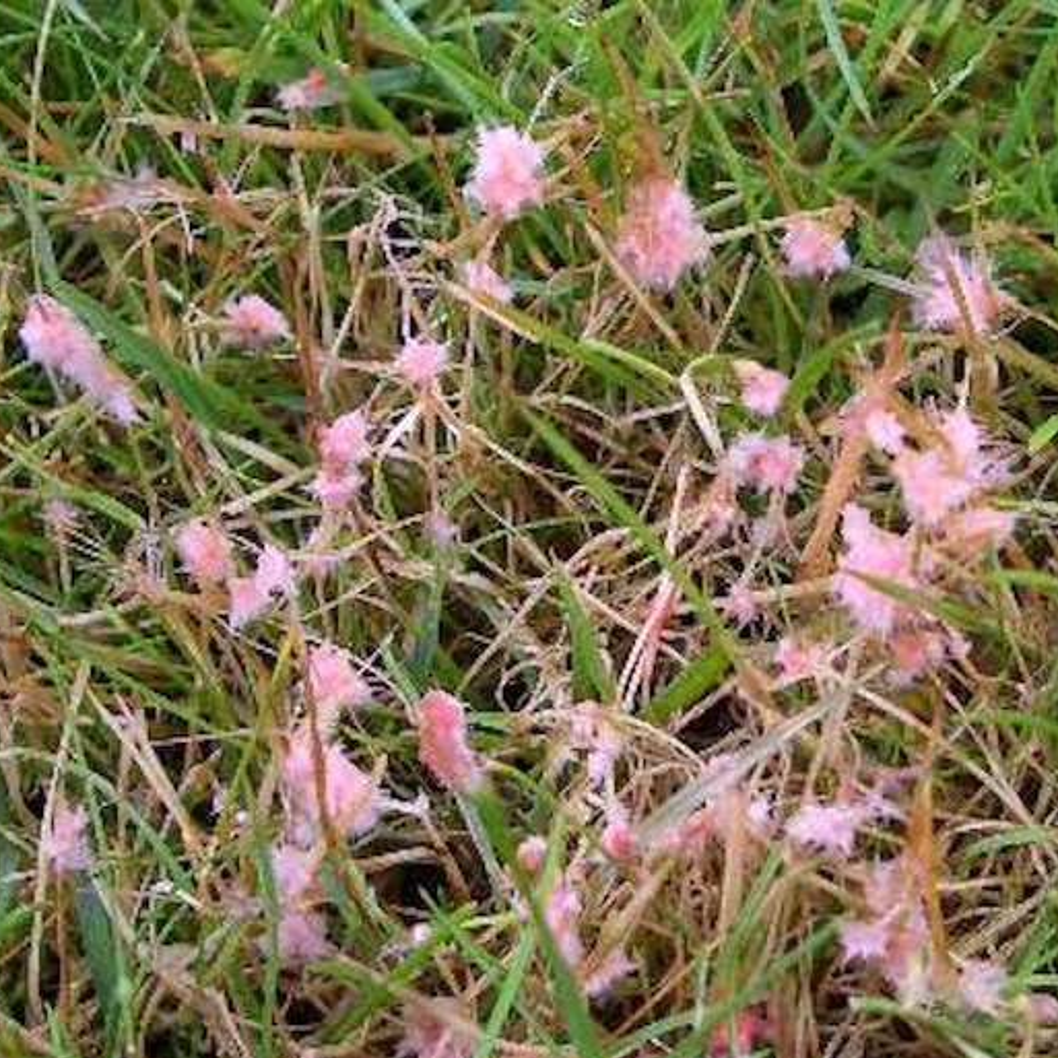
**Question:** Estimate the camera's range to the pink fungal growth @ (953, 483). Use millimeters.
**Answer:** 317

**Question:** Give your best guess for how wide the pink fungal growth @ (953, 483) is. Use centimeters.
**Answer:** 1.1

